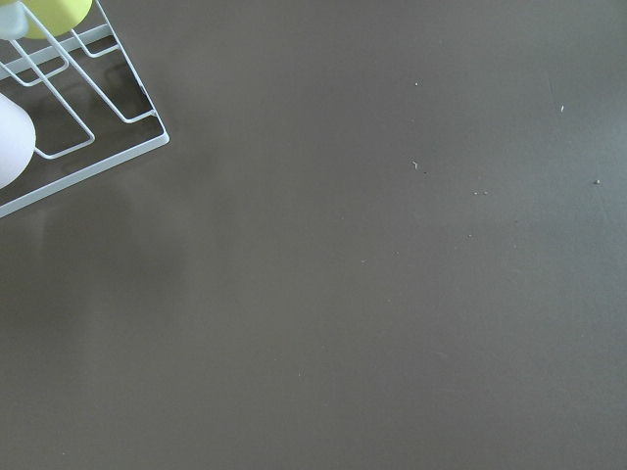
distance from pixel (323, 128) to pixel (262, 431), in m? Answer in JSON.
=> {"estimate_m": 0.267}
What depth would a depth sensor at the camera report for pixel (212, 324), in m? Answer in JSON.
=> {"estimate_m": 0.371}
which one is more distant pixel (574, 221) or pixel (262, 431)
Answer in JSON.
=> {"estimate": "pixel (574, 221)"}
